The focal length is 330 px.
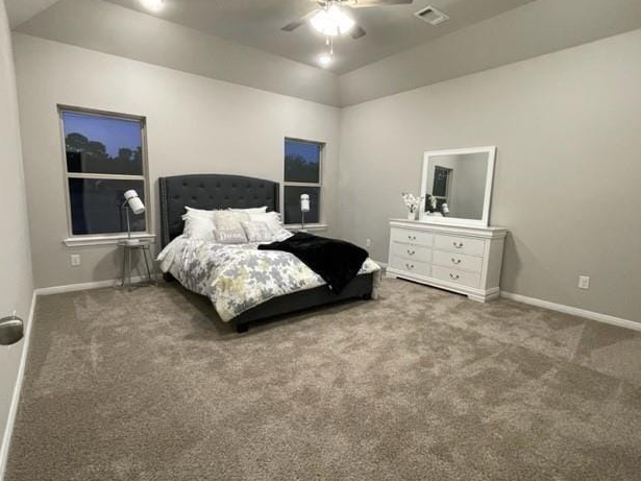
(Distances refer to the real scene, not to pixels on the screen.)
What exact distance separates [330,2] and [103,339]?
3.23m

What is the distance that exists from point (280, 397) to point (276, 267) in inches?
47.3

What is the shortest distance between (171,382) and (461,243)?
3297 millimetres

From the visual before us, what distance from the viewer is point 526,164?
144 inches

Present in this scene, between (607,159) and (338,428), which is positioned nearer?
(338,428)

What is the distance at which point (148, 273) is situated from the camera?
420 cm

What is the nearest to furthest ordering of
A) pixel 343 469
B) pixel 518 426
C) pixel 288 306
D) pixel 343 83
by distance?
1. pixel 343 469
2. pixel 518 426
3. pixel 288 306
4. pixel 343 83

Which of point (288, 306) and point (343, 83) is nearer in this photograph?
point (288, 306)

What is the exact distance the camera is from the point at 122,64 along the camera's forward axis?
146 inches

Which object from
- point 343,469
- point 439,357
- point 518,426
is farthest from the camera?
point 439,357

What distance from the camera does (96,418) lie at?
170 centimetres

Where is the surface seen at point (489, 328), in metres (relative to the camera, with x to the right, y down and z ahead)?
(1.53, 0.79, 3.03)

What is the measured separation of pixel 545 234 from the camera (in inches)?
141

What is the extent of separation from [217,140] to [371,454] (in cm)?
416

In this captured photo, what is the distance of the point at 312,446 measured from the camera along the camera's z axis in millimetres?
1577

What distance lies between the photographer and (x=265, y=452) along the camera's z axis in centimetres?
153

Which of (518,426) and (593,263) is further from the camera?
(593,263)

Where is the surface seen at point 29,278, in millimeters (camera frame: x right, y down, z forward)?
(-2706, 349, 3043)

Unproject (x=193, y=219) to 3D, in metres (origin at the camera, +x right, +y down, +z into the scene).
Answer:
(-1.55, -0.25, 4.01)

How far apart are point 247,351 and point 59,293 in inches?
102

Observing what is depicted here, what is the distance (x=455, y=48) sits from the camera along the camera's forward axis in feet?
12.5

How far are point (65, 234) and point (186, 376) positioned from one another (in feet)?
8.75

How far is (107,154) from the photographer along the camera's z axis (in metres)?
3.96
